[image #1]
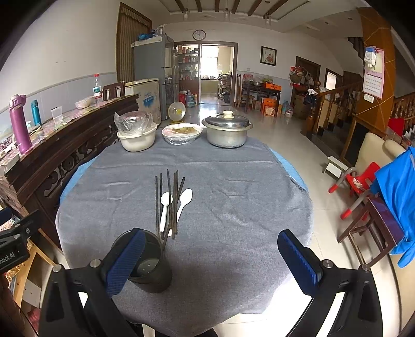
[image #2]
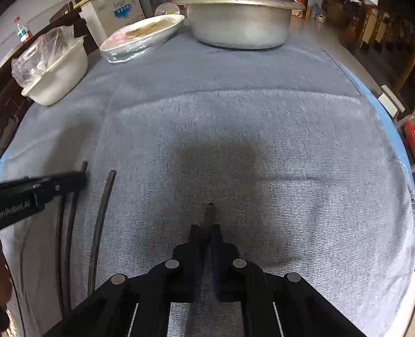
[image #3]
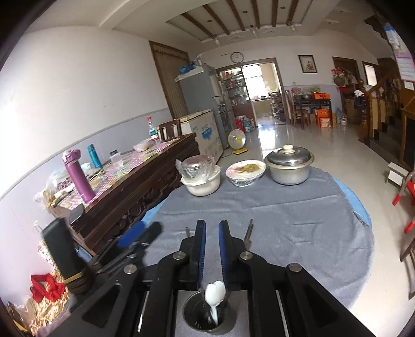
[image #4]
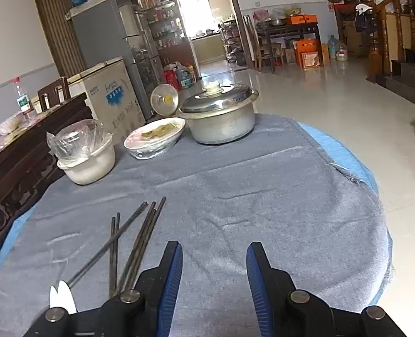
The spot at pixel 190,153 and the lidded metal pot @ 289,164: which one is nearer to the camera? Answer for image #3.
lidded metal pot @ 289,164
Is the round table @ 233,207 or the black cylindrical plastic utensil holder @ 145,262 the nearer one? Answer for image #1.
black cylindrical plastic utensil holder
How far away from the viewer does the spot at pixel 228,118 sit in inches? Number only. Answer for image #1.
24.2
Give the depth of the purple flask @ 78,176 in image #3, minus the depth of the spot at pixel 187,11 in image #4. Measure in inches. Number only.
-150.1
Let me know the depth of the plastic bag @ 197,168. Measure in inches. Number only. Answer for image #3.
25.5
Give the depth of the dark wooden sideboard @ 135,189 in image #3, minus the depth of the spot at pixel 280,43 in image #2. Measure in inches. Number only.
16.2
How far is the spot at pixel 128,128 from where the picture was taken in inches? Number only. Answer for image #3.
67.0
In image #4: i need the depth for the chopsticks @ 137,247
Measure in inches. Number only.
15.8
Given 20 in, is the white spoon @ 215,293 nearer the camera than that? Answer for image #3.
yes
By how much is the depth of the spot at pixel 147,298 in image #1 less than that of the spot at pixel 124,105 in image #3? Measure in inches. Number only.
55.0
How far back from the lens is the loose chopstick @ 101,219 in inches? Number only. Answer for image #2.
5.2
